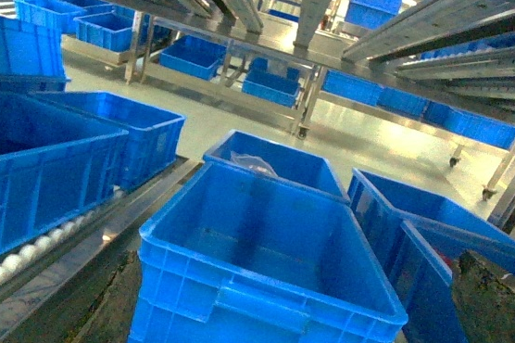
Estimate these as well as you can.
In the camera frame (x right, y forward, z up), what are the coordinates of the handle if the origin is placed at the point where the gripper's fingertips meet? Use cm.

1.4, 29.1, -13.1

